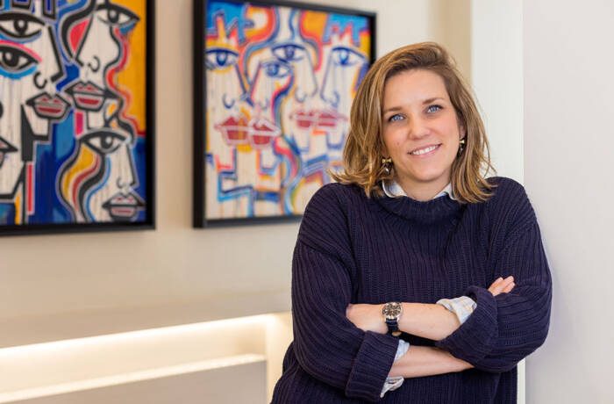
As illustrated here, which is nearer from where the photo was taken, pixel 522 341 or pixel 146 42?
pixel 522 341

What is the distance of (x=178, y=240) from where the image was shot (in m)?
2.89

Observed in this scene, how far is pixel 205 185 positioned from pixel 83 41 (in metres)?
0.71

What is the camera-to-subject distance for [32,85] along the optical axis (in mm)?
2529

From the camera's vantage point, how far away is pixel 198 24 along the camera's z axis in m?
2.86

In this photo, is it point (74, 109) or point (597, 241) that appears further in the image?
point (74, 109)

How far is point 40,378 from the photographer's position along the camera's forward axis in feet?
8.75

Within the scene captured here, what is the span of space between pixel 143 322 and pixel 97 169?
0.60 meters

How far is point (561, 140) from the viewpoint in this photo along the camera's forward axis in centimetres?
141

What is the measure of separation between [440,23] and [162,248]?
6.01ft

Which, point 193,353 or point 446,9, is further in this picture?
point 446,9

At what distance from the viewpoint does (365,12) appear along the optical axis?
3307mm

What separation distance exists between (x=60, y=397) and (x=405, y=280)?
154 centimetres

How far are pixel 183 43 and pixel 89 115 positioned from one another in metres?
0.50

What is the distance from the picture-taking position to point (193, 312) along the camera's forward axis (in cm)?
284

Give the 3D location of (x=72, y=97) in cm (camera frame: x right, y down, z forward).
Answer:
(-86, -38, 261)

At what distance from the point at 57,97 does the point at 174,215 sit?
64 centimetres

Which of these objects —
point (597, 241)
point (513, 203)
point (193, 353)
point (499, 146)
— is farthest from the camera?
point (499, 146)

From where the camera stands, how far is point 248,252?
3068 mm

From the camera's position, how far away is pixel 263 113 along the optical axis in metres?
3.04

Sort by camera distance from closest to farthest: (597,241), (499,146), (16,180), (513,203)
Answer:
(597,241)
(513,203)
(16,180)
(499,146)

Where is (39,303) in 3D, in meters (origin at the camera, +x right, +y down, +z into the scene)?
(-0.97, 0.37, 2.59)

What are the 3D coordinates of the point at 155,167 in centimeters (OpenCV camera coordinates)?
(-59, -14, 279)
